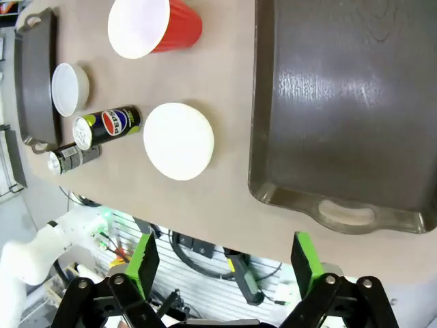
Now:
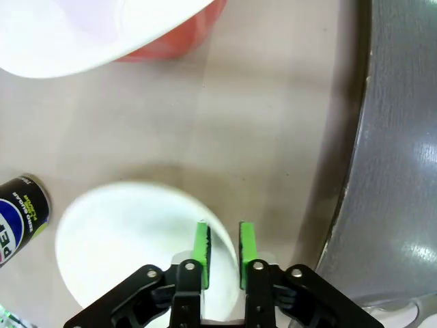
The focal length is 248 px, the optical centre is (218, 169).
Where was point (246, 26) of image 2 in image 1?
[213, 28]
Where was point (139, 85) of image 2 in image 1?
[176, 60]
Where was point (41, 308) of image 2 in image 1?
[127, 191]
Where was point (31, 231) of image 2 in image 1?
[130, 126]
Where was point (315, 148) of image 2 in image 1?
[250, 77]
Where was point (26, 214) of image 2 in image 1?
[128, 118]
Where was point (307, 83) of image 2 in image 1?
[242, 47]
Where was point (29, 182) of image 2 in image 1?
[132, 107]
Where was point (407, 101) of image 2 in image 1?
[302, 44]
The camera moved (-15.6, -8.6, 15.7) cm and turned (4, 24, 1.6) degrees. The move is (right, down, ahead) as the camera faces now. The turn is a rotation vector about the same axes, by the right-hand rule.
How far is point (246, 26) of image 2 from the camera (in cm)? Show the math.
Match in image 1: (213, 28)
Lens distortion: too large to triangulate
Depth by eye ≈ 13.2 cm
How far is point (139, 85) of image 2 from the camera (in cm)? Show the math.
Match in image 1: (176, 60)
Lens distortion: too large to triangulate
Depth by eye ≈ 14.4 cm
